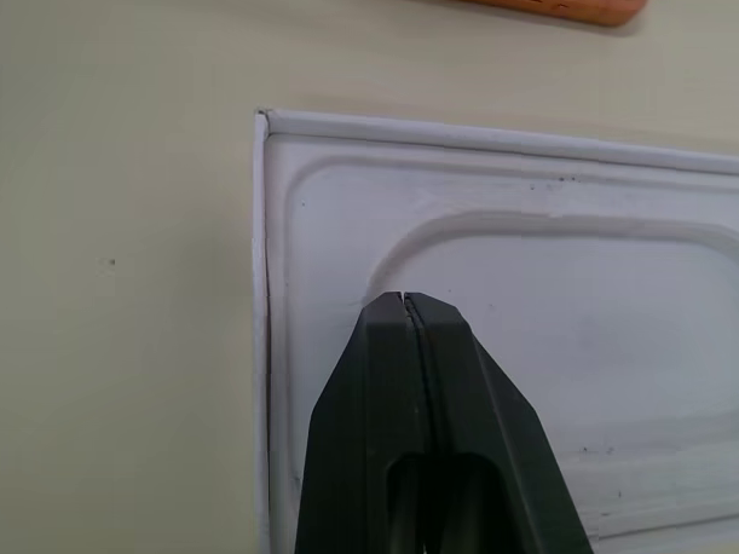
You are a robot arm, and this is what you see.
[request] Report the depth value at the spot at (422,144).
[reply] 0.118 m
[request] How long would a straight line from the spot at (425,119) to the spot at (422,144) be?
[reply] 0.018 m
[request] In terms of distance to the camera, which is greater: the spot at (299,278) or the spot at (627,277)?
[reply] the spot at (627,277)
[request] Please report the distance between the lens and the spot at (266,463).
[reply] 0.086 m
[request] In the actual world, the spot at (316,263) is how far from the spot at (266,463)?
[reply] 0.041 m
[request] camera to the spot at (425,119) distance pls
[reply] 0.133 m
